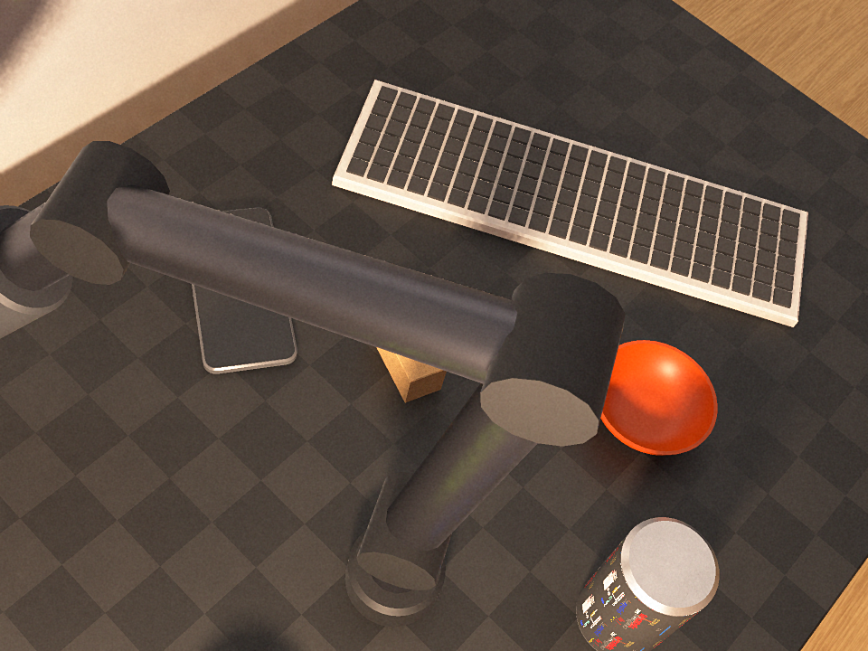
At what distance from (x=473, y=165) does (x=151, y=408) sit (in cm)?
36.5

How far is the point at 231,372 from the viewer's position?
843 mm

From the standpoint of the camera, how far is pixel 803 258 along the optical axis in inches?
38.42

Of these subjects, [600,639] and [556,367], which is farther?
[600,639]

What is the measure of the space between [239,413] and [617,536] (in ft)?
1.019

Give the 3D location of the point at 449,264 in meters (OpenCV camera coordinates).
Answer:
(0.014, -0.054, 0.931)

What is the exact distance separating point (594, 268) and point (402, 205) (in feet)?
0.596

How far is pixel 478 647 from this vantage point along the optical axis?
759 millimetres

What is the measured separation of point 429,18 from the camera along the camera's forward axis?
3.569 ft

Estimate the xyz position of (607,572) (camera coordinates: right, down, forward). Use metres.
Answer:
(0.117, 0.167, 0.712)

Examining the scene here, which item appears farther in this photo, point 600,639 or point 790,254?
point 790,254

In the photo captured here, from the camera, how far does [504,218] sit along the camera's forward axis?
945mm

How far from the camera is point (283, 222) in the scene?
3.045ft

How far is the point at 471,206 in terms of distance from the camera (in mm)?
946

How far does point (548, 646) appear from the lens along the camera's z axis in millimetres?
767

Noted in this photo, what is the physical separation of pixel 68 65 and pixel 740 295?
628 mm

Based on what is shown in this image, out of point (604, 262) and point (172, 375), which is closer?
point (172, 375)
